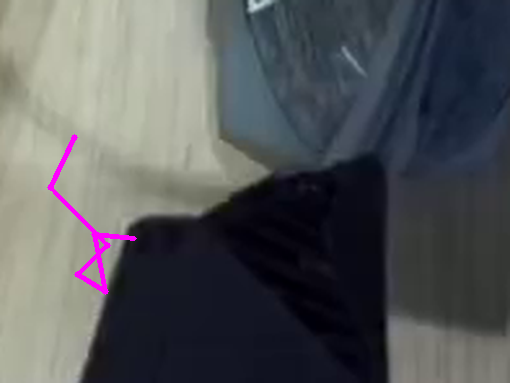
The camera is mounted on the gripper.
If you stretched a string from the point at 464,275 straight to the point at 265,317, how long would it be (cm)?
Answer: 9.9
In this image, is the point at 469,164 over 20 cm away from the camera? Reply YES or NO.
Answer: YES
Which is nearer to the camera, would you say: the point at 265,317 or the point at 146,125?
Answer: point at 265,317
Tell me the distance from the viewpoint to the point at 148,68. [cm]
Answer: 26.1
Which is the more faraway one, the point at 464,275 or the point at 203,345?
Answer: point at 464,275
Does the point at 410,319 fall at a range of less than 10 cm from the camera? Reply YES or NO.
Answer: NO
